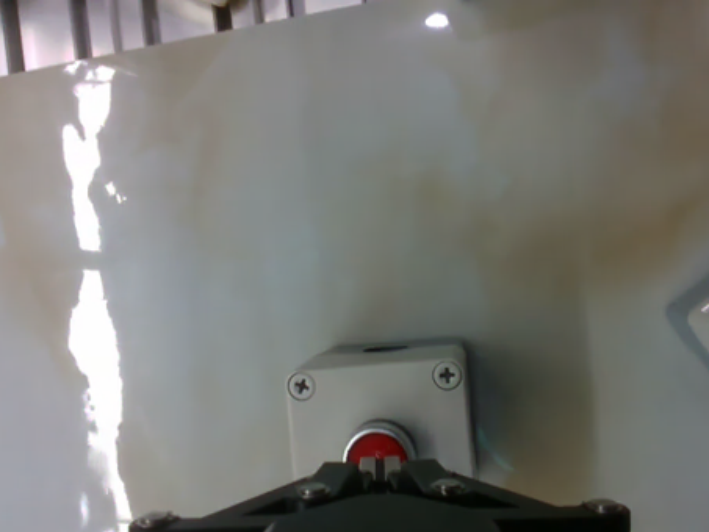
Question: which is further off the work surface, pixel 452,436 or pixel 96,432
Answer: It's pixel 452,436.

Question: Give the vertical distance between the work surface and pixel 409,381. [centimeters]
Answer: It's 8.4 cm up.

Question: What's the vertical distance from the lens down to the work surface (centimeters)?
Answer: The camera is at 36.1 cm.

